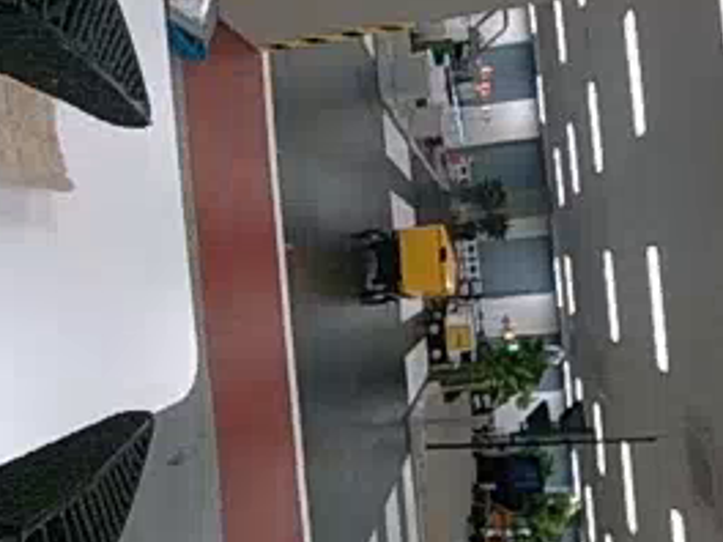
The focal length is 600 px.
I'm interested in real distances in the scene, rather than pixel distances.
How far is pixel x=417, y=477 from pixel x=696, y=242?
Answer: 3.68m.
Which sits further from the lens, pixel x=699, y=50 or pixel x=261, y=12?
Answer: Pixel x=699, y=50.
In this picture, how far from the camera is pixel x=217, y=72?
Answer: 2.56m.
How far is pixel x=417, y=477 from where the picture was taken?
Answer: 6.42m.
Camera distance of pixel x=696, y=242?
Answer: 4.66m.
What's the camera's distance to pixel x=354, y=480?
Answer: 4.08m.
